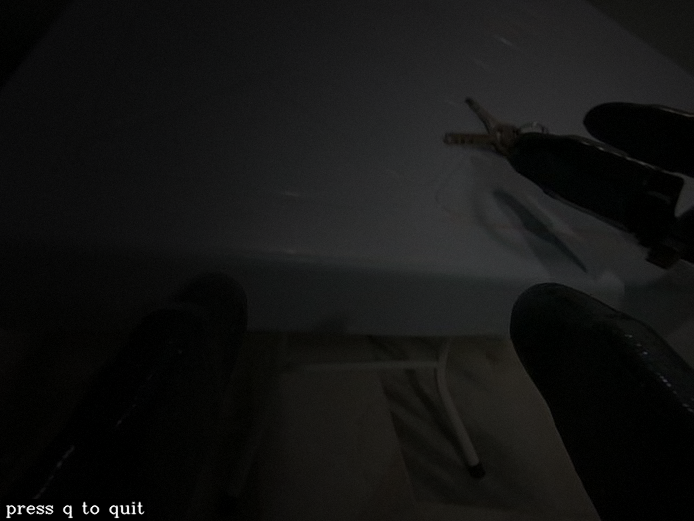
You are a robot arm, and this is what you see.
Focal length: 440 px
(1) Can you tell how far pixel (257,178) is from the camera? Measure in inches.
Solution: 6.7
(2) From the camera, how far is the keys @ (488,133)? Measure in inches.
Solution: 10.4
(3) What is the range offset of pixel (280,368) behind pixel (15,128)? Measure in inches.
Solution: 24.7
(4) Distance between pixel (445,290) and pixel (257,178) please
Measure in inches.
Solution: 3.4
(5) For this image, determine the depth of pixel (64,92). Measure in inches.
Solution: 6.8
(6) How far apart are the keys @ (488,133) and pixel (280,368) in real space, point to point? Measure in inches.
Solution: 24.2
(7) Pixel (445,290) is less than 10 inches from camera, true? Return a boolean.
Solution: true
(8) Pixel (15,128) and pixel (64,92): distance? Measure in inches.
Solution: 1.2
